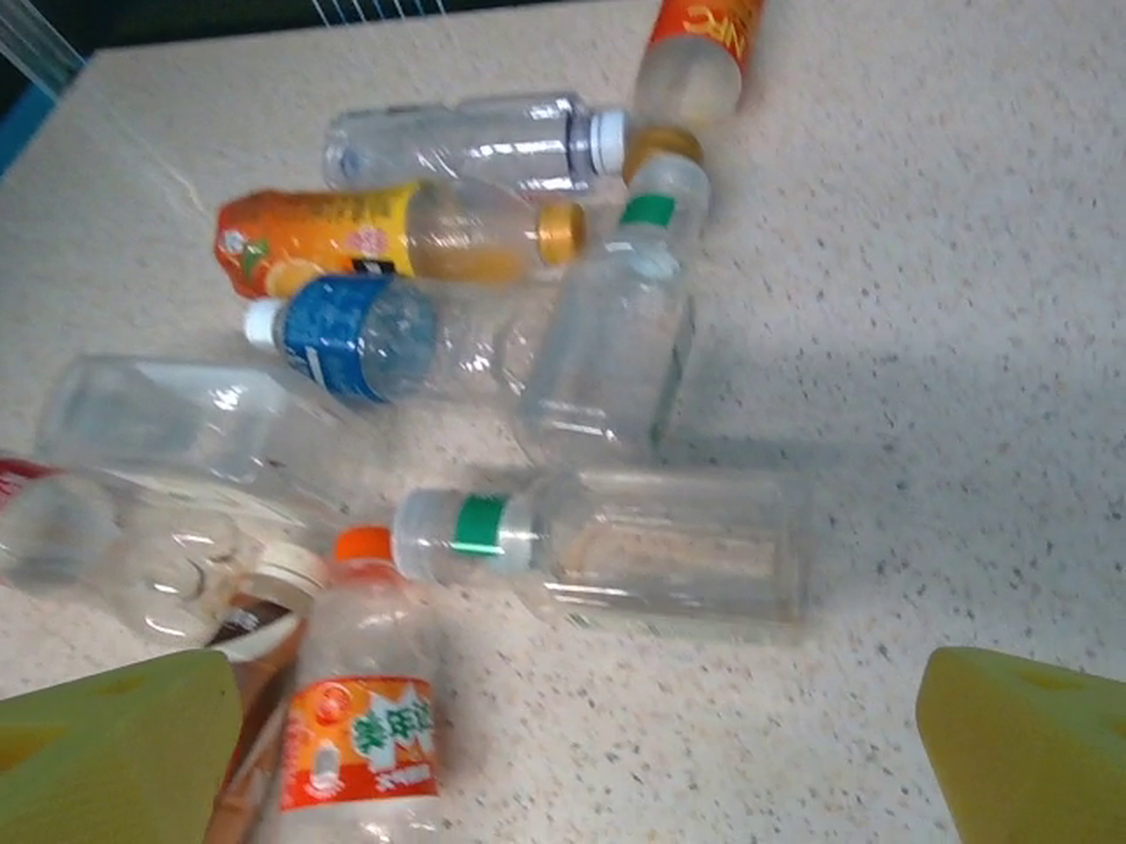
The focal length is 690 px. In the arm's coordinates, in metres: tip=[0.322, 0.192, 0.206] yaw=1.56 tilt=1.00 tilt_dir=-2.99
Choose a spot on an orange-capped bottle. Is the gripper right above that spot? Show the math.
Orange-capped bottle: at (359, 713)
Going straight down, the gripper lands at: (700, 769)
Offset right in the picture ≈ -0.112 m
Offset up in the picture ≈ 0.018 m
Picture right, in the arm's axes = (cos(yaw), sin(yaw)) = (cos(1.56), sin(1.56)) = (0.011, 1.000)
Picture up, in the arm's axes = (-sin(yaw), cos(yaw)) = (-1.000, 0.011)
Move = offset right · picture right + offset up · picture up = -0.112 · (0.011, 1.000) + 0.018 · (-1.000, 0.011) = (-0.019, -0.112) m
New position = tip + move = (0.322, 0.192) + (-0.019, -0.112) = (0.303, 0.080) m
Length of the move = √((-0.019)² + (-0.112)²) = 0.114 m
Lined up (within 0.02 m)? 0.114 ≥ 0.02, so no
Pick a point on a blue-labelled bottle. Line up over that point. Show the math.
Blue-labelled bottle: at (359, 336)
Going straight down, the gripper lands at: (700, 769)
Offset right in the picture ≈ -0.131 m
Offset up in the picture ≈ 0.179 m
Picture right, in the arm's axes = (cos(yaw), sin(yaw)) = (cos(1.56), sin(1.56)) = (0.011, 1.000)
Picture up, in the arm's axes = (-sin(yaw), cos(yaw)) = (-1.000, 0.011)
Move = offset right · picture right + offset up · picture up = -0.131 · (0.011, 1.000) + 0.179 · (-1.000, 0.011) = (-0.180, -0.129) m
New position = tip + move = (0.322, 0.192) + (-0.180, -0.129) = (0.142, 0.063) m
Length of the move = √((-0.180)² + (-0.129)²) = 0.221 m
Lined up to begin with (within 0.02 m)? 0.221 ≥ 0.02, so no
